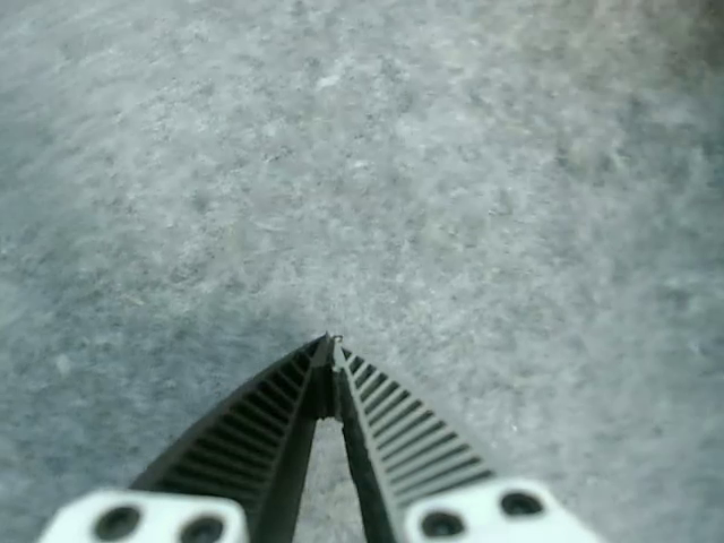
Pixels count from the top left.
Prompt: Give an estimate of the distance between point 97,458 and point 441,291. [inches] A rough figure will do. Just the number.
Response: 4

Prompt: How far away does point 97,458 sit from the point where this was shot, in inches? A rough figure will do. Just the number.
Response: 5

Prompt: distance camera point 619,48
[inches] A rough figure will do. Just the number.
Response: 6

